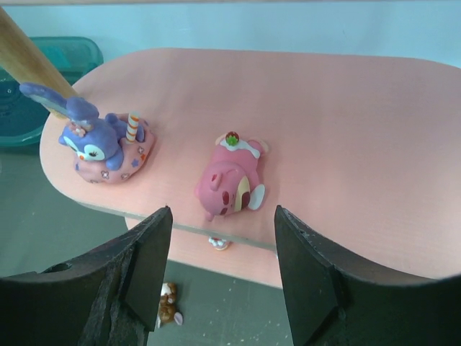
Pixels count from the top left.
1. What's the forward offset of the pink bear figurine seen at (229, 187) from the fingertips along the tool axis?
2.1 centimeters
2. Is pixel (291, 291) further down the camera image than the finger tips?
yes
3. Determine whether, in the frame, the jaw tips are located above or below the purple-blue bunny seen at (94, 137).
below
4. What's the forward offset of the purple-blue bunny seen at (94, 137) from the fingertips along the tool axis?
5.3 centimeters
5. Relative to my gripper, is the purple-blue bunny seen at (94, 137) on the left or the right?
left
